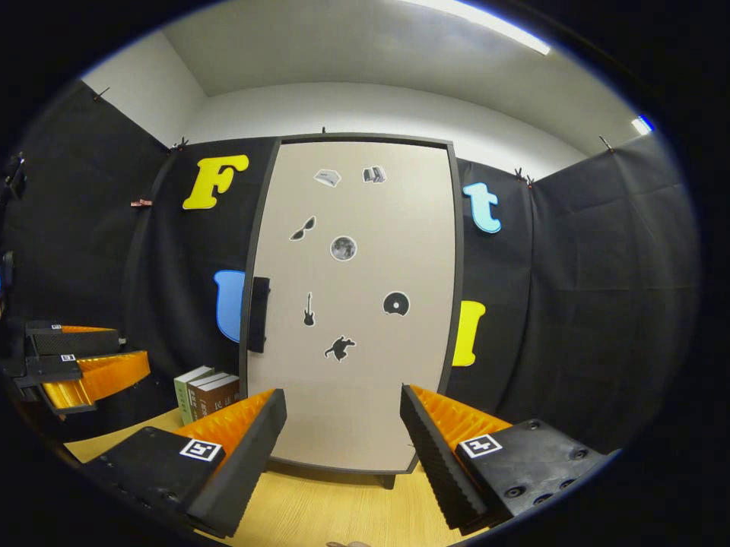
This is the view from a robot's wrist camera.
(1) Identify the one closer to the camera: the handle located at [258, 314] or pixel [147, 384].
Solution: The handle located at [258, 314]
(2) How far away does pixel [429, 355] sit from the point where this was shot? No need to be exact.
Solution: 36 cm
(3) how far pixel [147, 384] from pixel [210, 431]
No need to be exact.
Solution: 123 cm
